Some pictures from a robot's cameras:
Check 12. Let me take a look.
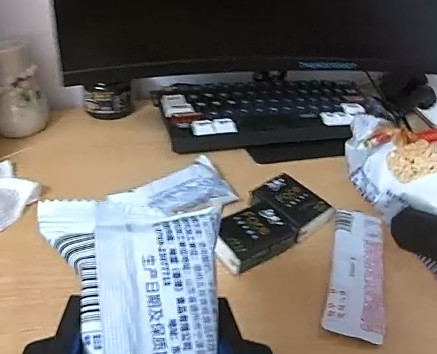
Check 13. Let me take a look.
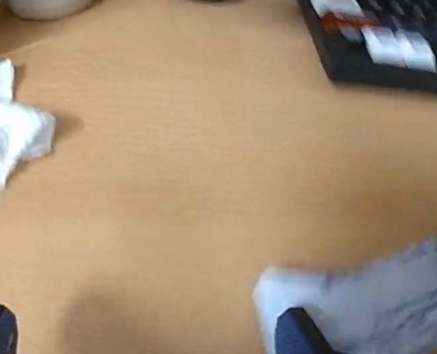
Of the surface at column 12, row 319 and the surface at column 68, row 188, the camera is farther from the surface at column 68, row 188.
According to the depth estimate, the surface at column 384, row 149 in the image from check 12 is 0.173m from the camera.
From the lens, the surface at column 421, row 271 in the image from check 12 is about 0.338m away.
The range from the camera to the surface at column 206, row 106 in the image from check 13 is 0.204m.
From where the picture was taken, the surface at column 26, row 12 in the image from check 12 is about 0.427m away.
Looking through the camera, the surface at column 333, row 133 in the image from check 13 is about 0.199m away.
